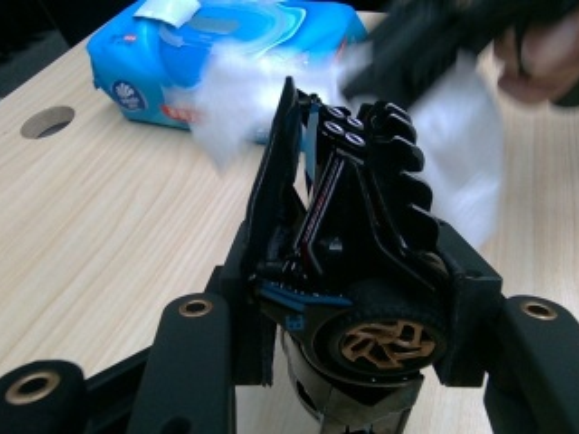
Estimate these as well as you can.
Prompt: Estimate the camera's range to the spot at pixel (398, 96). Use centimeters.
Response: Around 13.5cm.

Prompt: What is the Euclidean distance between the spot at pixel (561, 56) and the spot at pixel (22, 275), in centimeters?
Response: Best guess: 31.8cm.

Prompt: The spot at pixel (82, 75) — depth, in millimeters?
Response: Somewhere near 426mm.

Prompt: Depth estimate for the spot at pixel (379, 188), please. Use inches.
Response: Maybe 3.0in.

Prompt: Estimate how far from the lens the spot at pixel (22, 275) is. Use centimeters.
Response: 26.2cm, roughly.

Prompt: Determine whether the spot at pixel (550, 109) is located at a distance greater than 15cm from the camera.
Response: Yes.

